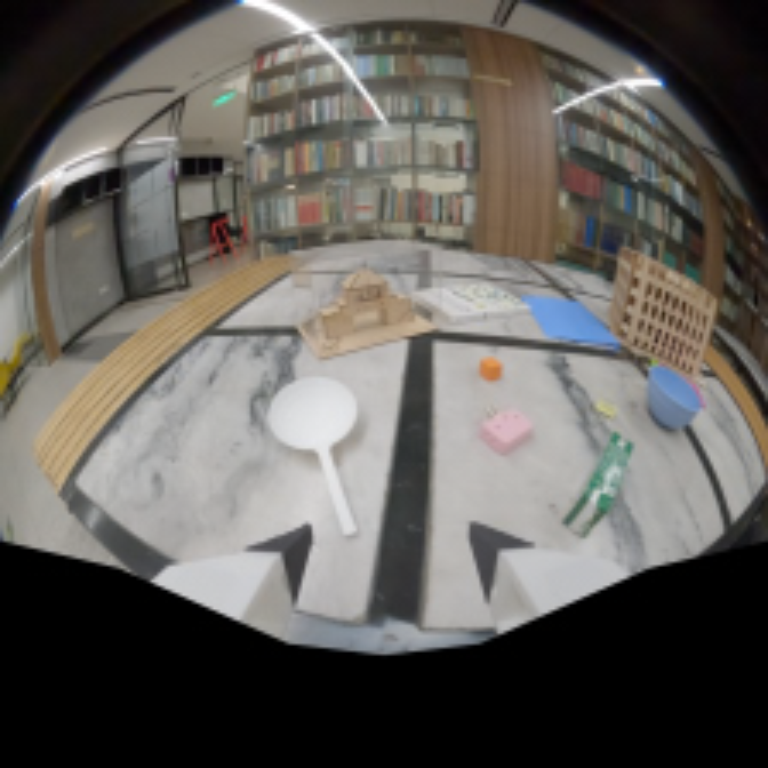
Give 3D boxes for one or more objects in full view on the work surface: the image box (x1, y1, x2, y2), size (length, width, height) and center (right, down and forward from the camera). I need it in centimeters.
green package: [562, 432, 634, 538]; [12.8, 4.2, 5.4]; [25.4, 11.7, 26.2] cm
pink block: [480, 411, 531, 453]; [6.6, 4.7, 2.2]; [16.4, 6.4, 37.1] cm

